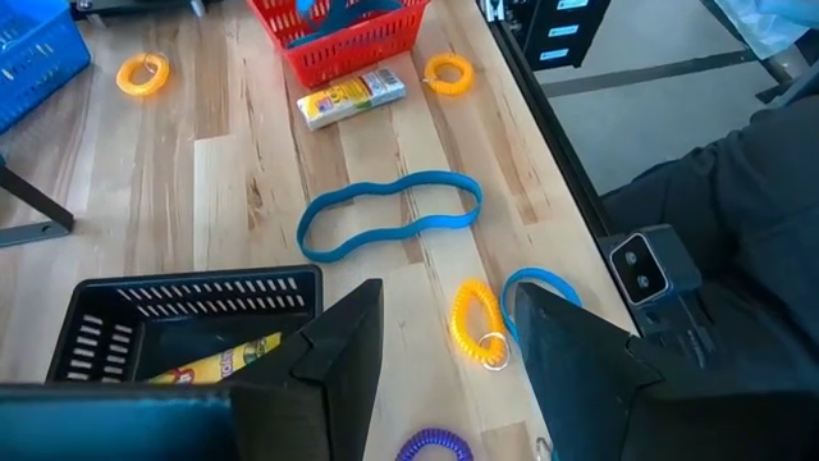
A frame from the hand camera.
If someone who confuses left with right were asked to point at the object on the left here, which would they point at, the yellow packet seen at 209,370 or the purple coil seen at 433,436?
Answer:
The purple coil.
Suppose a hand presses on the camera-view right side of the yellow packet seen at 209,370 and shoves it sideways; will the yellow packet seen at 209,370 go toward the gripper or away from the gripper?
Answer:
Away from the gripper.
